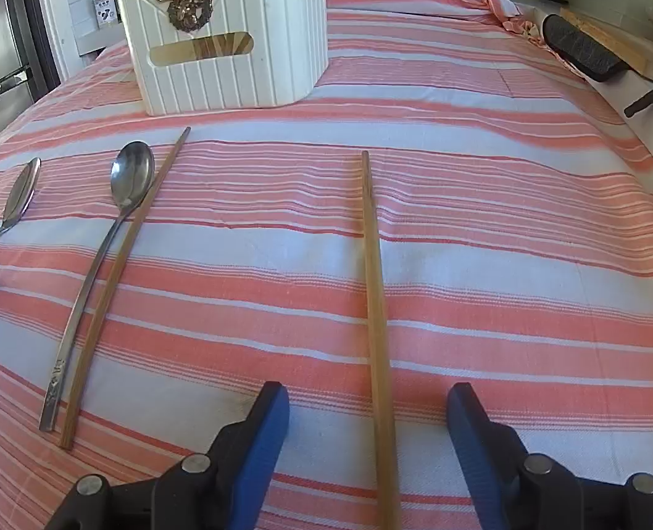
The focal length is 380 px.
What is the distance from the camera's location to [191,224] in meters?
0.190

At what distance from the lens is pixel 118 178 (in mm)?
207

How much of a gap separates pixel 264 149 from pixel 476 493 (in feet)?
0.724

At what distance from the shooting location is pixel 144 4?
0.220 meters

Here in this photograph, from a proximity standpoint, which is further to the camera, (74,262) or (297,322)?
(74,262)

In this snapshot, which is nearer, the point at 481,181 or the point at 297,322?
the point at 297,322

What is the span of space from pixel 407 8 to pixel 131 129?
495mm

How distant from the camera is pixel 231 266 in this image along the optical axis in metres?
0.167

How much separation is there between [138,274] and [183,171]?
8.7cm

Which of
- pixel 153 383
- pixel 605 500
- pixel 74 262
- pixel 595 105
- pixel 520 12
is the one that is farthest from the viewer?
pixel 520 12

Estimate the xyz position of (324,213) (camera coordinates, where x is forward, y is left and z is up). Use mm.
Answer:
(186, 1, 25)

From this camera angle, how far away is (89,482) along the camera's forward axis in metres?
0.064

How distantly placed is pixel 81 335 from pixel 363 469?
135 millimetres

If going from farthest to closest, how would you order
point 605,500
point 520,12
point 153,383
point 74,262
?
1. point 520,12
2. point 74,262
3. point 153,383
4. point 605,500

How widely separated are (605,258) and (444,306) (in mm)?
93

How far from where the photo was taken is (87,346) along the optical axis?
142 mm

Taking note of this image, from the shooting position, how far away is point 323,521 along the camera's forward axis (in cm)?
9.3

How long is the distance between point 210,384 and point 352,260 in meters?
0.078

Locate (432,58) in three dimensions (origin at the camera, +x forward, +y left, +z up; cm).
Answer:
(34.8, -10.6, 22.1)

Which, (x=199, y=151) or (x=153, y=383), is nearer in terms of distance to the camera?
(x=153, y=383)

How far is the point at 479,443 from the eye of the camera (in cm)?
7.9

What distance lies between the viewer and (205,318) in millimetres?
149

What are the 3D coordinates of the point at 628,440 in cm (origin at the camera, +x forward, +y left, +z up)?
(9.2, -10.6, -6.2)
